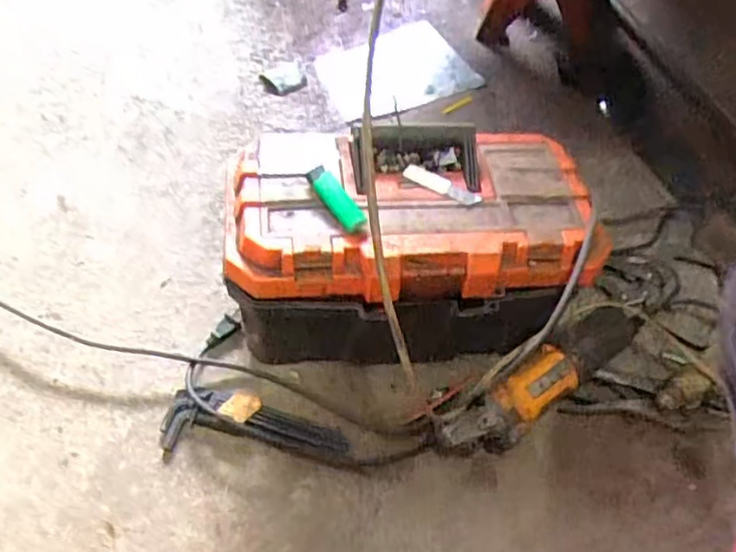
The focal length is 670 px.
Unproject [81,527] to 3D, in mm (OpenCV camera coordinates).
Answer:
(-284, 249, 666)

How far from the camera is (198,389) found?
2.479ft

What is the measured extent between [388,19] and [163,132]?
55.3cm

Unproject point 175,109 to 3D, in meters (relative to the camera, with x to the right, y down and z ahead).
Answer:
(-0.314, -0.272, 1.100)

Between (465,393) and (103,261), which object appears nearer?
(465,393)

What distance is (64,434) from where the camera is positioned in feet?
2.361

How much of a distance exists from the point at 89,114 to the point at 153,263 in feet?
1.122

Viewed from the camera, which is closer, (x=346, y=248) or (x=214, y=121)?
(x=346, y=248)

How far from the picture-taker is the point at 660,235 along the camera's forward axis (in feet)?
3.140

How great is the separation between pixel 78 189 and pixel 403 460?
59.7cm

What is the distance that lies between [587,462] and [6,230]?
0.791 m

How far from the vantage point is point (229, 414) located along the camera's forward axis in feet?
2.382

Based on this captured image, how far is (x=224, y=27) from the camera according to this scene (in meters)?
1.274

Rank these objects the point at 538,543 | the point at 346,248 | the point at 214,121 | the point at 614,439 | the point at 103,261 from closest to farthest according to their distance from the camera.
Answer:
1. the point at 346,248
2. the point at 538,543
3. the point at 614,439
4. the point at 103,261
5. the point at 214,121

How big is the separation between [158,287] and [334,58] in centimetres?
58.5

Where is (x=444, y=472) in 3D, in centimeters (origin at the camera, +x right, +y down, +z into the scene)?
(8.3, 21.4, 72.9)

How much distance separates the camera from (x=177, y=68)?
1160 millimetres

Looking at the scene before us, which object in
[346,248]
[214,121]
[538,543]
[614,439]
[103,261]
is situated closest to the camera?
[346,248]

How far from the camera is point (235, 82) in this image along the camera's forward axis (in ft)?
3.778

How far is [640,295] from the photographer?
87.0cm

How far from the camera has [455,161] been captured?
2.352 feet

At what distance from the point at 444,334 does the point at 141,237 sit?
0.424m

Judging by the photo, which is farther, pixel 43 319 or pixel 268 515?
pixel 43 319
